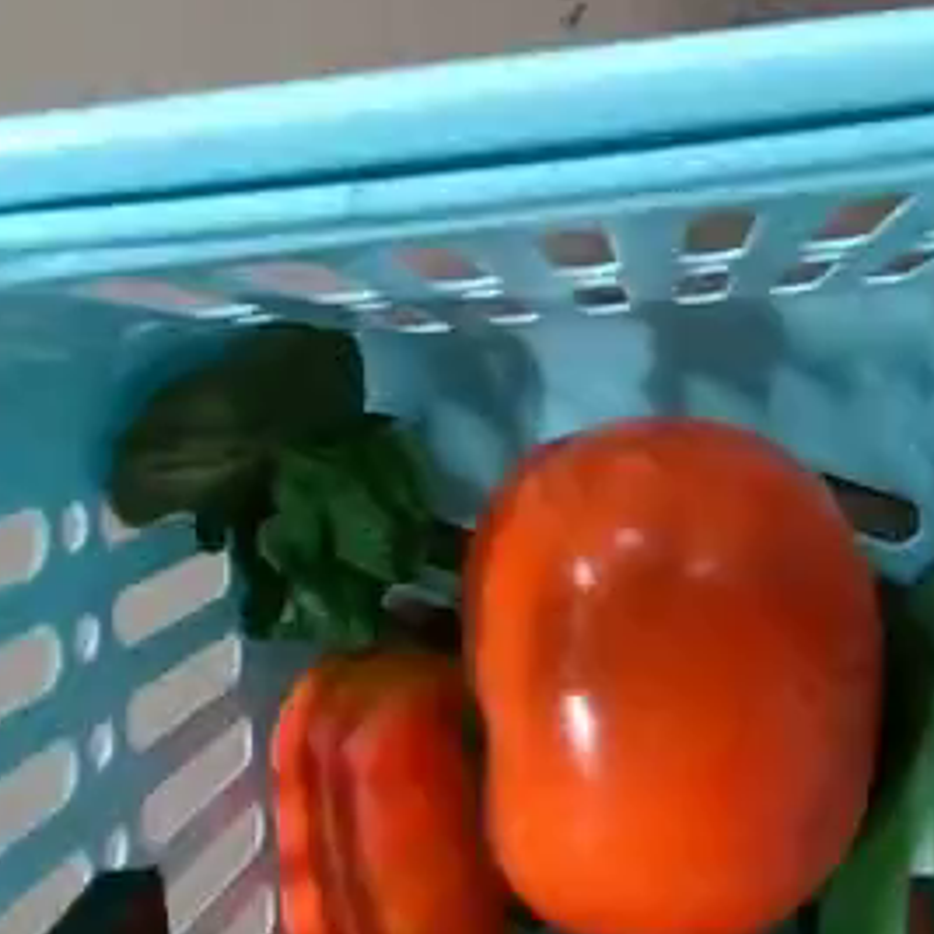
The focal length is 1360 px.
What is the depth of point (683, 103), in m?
0.12
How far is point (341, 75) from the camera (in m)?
0.27
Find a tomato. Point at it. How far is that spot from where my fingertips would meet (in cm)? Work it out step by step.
Where the fingertips would meet: at (545, 897), depth ≈ 15.6 cm
Tomato: at (666, 610), depth ≈ 19.9 cm
Ahead = object depth − fingertip depth = 19.9 − 15.6 = 4.3 cm
Right of the fingertips ≈ 1.5 cm
Down from the fingertips ≈ -2.7 cm
Straight-line distance = √(ahead² + right² + down²) = √(4.3² + 1.5² + (-2.7)²) = 5.3 cm
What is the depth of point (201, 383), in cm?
21.1
